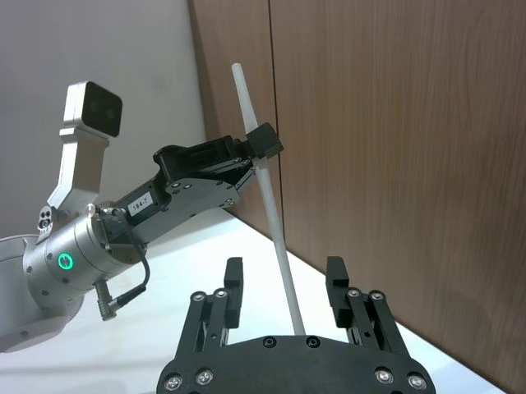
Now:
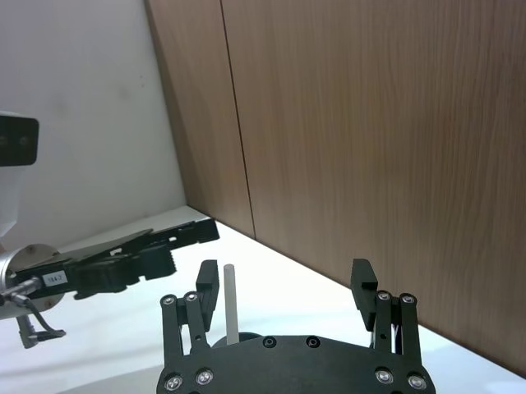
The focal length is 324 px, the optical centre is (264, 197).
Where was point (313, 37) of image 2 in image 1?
[371, 36]
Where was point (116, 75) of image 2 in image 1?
[153, 68]
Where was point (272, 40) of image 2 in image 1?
[322, 38]
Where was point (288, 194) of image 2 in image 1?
[325, 204]
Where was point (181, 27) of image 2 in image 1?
[222, 20]
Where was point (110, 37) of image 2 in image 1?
[150, 28]
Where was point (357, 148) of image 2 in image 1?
[411, 163]
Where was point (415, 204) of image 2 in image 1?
[477, 233]
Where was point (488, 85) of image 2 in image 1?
out of view
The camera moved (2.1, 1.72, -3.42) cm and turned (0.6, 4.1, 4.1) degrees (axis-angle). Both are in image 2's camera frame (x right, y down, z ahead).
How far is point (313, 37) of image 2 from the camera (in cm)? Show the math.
Same point in image 1: (371, 36)
Lens distortion: small
Without the rotation = (371, 36) rotated by (-0.6, -4.1, -4.1) degrees = (334, 37)
Disparity in x = 334 − 313 = 21 px
Pixels from centre = 334 − 264 = 70 px
Depth = (focal length × move right − pixels from centre × move ahead) ÷ disparity = (324 × 2.1 − 70 × (-3.42)) ÷ 21 = (680.4 − (-239.4)) ÷ 21 = 919.8 ÷ 21 = 43.8 cm
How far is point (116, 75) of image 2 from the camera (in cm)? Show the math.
Same point in image 1: (153, 68)
Lens distortion: small
Without the rotation = (153, 68) rotated by (-0.6, -4.1, -4.1) degrees = (118, 78)
Disparity in y = 78 − 75 = 3 px, too small to triangulate
Estimated depth ≈ 82.0 cm
